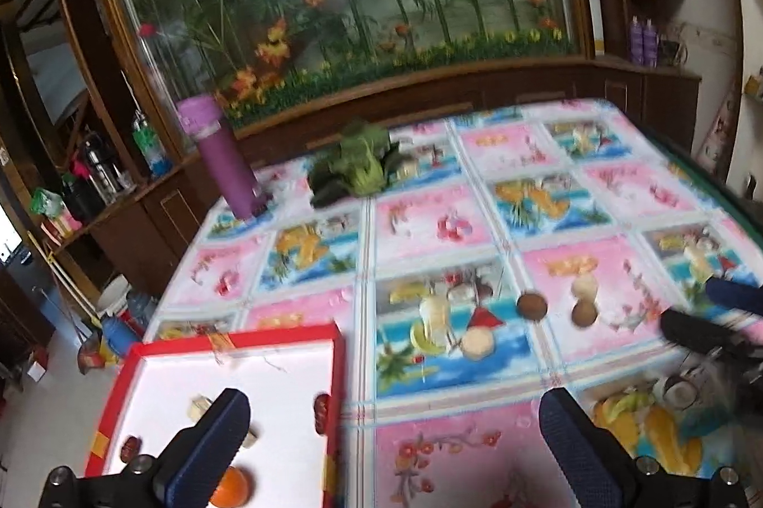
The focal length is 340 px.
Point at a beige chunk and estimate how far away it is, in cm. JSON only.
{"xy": [475, 343], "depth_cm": 24.1}
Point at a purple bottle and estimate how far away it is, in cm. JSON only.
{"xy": [202, 119], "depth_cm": 38.1}
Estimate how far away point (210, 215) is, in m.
0.524
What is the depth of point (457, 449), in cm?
20.2
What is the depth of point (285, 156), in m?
1.196
